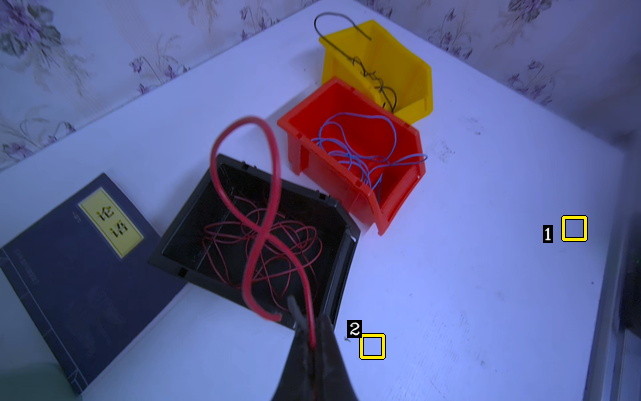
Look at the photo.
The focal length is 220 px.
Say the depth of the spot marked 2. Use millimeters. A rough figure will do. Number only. 252
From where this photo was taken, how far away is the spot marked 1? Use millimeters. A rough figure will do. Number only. 347
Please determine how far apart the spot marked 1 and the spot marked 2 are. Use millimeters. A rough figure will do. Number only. 367
